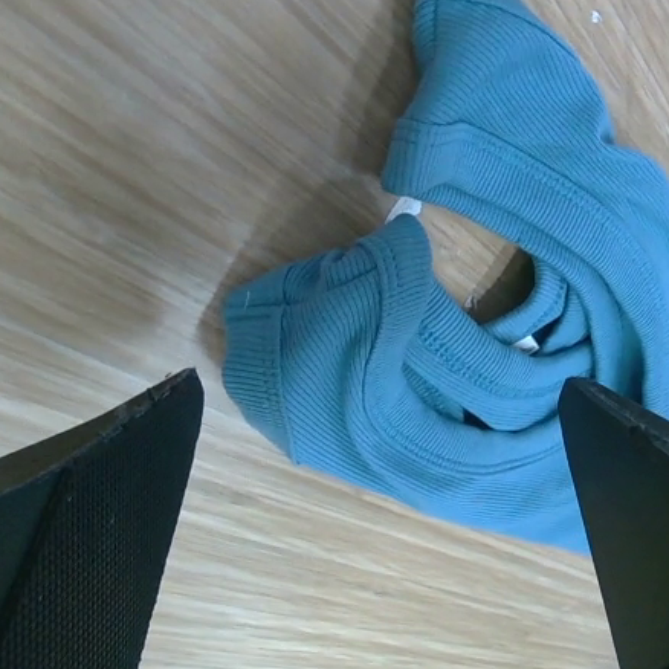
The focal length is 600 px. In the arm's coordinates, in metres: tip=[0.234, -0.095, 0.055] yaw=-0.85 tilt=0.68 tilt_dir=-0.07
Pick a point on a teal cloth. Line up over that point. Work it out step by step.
Teal cloth: pixel (358, 365)
Where the gripper would land: (348, 355)
Error right in the image ≈ 0.002 m
Error up in the image ≈ -0.005 m
Image right, in the arm's axes = (cos(yaw), sin(yaw)) = (cos(-0.85), sin(-0.85)) = (0.660, -0.751)
Image up, in the arm's axes = (-sin(yaw), cos(yaw)) = (0.751, 0.660)
Move = error right × image right + error up × image up = 0.002 × (0.660, -0.751) + (-0.005) × (0.751, 0.660) = (-0.002, -0.005) m
Goal = tip + move = (0.234, -0.095) + (-0.002, -0.005) = (0.232, -0.100) m
Distance to move = √((-0.002)² + (-0.005)²) = 0.005 m
Already lined up (within 0.02 m)? 0.005 < 0.02, so yes
